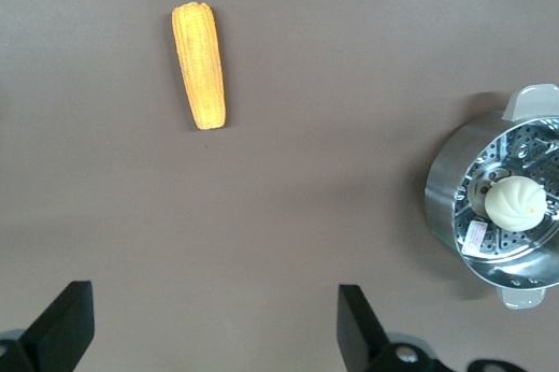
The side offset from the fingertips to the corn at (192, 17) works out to 4.9 centimetres left.
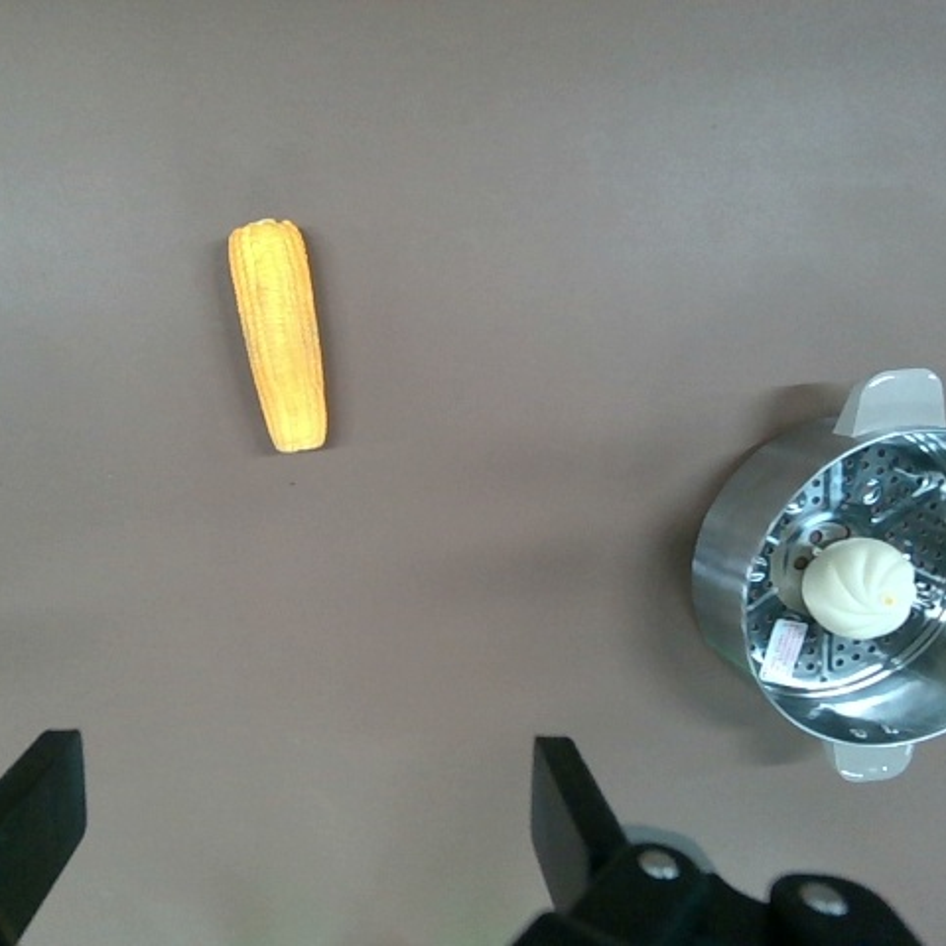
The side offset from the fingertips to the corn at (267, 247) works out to 4.9 centimetres left.
